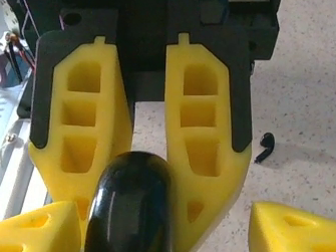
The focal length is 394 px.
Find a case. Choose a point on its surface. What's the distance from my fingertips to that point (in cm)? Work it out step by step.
Where the fingertips would meet: at (163, 221), depth ~ 9.3 cm
Case: at (127, 231), depth ~ 8.3 cm
Forward = object depth - fingertip depth = 8.3 - 9.3 = -1.0 cm
Right of the fingertips ~ -0.8 cm
Down from the fingertips ~ -0.1 cm
Total distance = sqrt(forward**2 + right**2 + down**2) = sqrt((-1.0)**2 + (-0.8)**2 + (-0.1)**2) = 1.3 cm
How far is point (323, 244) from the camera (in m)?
0.07
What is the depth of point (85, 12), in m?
0.13
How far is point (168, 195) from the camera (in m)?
0.09
